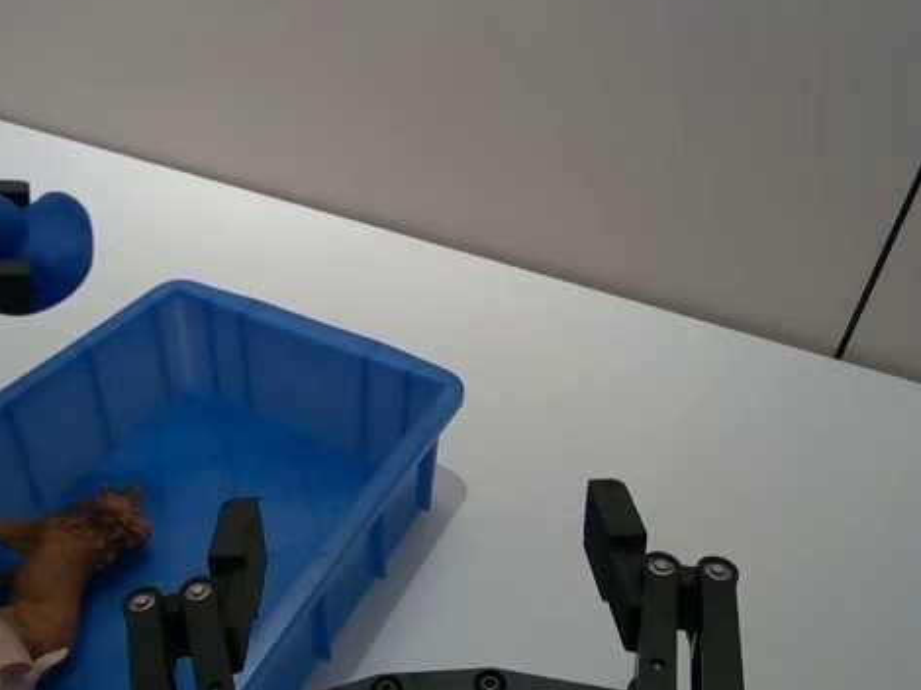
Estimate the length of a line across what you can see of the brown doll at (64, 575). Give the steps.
Physical size: about 5.2 cm
Edge pixels: (52, 513), (76, 634)
Size in pixels = sqrt((76 - 52)^2 + (634 - 513)^2) = 123 px
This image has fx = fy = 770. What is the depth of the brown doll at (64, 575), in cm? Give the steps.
Depth = focal length * physical size / size in pixels = 770 * 5.2 / 123 = 32.6 cm
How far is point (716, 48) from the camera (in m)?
0.449
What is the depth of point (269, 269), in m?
0.560
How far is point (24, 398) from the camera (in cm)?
34.2
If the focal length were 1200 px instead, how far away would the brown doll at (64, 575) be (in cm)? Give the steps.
Depth = focal length * physical size / size in pixels = 1200 * 5.2 / 123 = 50.7 cm
